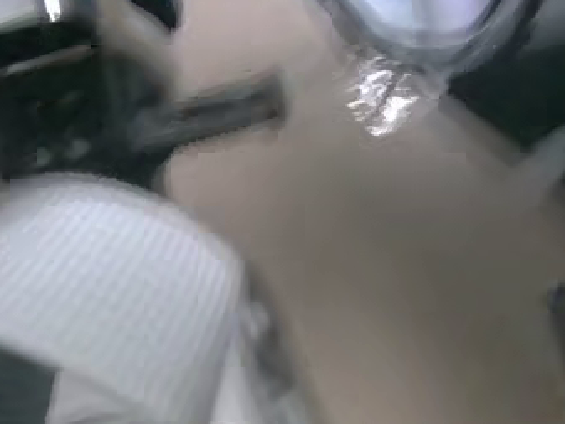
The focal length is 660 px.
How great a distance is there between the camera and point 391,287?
0.837 ft

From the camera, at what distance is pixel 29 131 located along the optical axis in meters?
0.167

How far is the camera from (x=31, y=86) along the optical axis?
16.7 centimetres

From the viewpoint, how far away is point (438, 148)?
340 millimetres

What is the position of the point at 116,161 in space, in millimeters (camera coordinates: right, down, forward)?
(-41, -12, 163)

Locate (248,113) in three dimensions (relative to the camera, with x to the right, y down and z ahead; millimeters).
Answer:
(-9, -26, 180)

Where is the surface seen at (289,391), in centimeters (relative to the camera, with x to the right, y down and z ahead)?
(0.3, 5.9, 21.3)

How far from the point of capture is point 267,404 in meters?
0.208

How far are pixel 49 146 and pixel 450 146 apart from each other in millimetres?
226

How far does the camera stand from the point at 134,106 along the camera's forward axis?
6.61 inches

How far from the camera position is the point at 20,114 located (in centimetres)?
16.7

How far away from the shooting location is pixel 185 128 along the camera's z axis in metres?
0.172

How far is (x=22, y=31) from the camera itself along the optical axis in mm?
140
